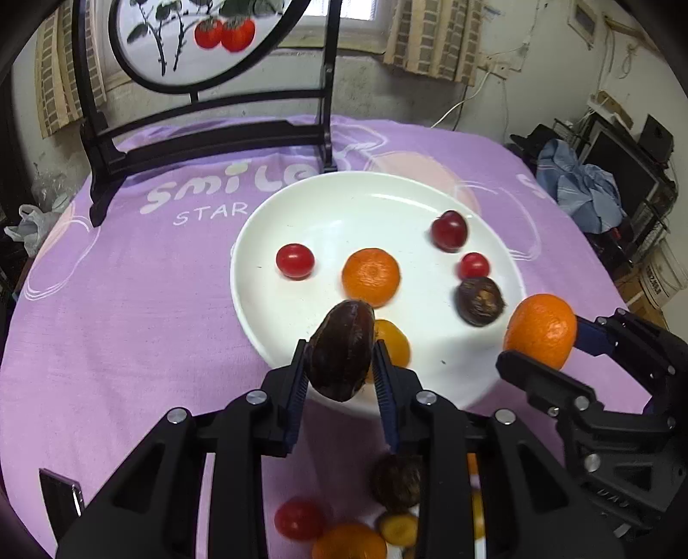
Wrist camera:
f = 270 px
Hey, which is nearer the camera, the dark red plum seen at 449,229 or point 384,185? dark red plum seen at 449,229
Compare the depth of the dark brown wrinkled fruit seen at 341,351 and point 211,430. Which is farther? dark brown wrinkled fruit seen at 341,351
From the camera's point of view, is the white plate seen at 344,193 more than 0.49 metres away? no
